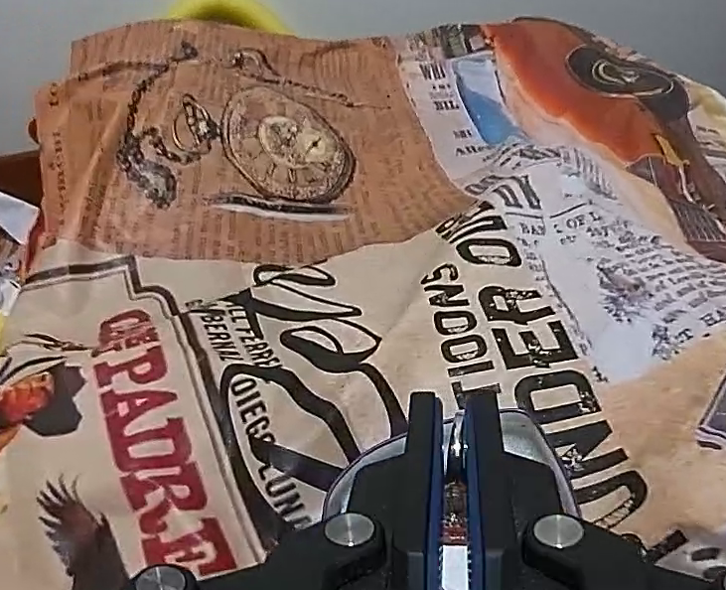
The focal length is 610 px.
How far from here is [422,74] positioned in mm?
723

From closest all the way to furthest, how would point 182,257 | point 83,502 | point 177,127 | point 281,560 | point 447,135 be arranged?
point 281,560, point 83,502, point 182,257, point 177,127, point 447,135

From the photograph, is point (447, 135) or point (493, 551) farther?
point (447, 135)

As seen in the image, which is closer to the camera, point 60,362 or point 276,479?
point 276,479

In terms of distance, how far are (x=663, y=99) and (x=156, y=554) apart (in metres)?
0.685

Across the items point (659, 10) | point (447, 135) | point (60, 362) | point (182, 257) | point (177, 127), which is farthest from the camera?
point (659, 10)

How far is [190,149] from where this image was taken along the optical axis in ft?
1.601

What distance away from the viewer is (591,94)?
64.5 centimetres

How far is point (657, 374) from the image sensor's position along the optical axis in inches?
11.32

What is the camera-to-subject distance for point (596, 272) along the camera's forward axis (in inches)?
14.03

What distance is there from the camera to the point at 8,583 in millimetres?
212

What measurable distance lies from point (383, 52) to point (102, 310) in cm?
51.4

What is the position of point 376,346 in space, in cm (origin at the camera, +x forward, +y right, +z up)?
(31.7, 0.7, -2.7)

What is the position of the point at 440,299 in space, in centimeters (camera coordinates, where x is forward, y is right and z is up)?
(33.1, 4.2, -0.2)

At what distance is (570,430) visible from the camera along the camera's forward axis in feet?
0.912

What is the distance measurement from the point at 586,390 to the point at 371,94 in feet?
1.591

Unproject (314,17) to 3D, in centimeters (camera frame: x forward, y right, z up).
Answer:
(129.0, -12.6, 62.6)

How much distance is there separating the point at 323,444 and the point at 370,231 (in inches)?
10.70

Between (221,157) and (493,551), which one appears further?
(221,157)

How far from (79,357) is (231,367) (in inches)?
3.24

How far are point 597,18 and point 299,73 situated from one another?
1.134 metres

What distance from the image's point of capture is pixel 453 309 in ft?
1.076

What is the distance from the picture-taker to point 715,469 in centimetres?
22.1
